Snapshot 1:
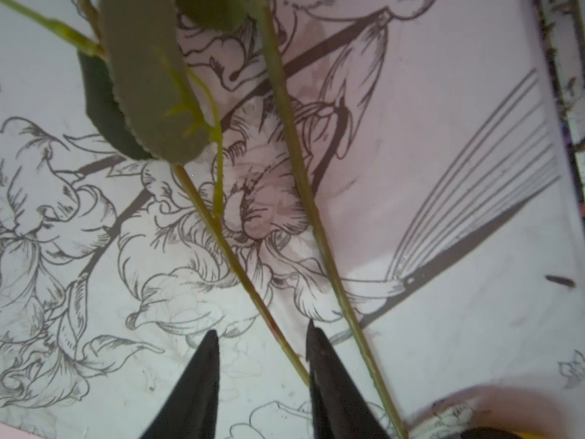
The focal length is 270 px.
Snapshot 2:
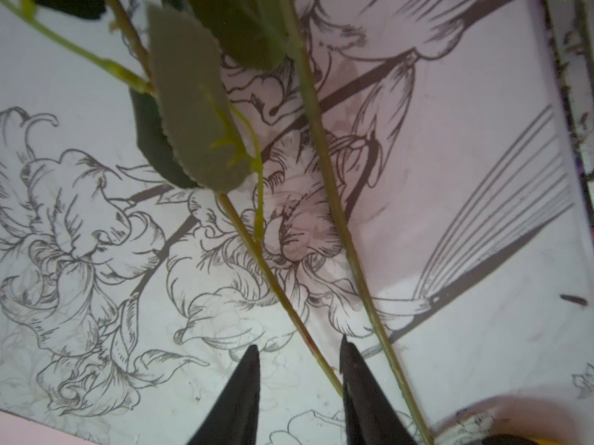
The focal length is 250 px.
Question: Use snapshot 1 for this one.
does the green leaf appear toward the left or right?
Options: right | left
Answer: left

